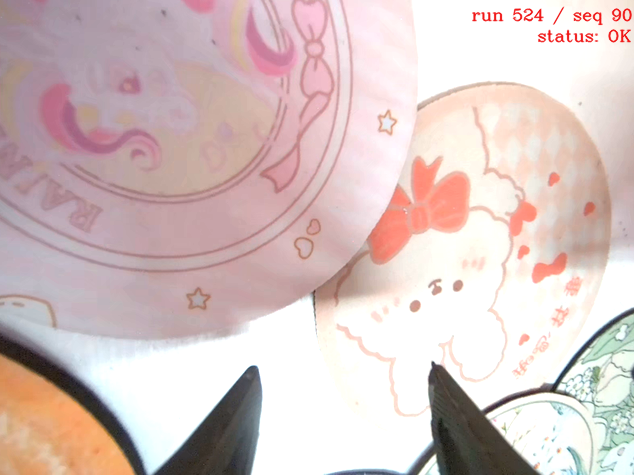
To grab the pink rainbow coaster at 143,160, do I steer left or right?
From what I can see, left.

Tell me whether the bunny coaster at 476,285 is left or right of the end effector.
It's right for the bunny coaster at 476,285.

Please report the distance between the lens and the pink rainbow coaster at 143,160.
Its depth is about 3.5 in.

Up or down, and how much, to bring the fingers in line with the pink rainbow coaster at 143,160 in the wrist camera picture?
You need 2.7 in up.

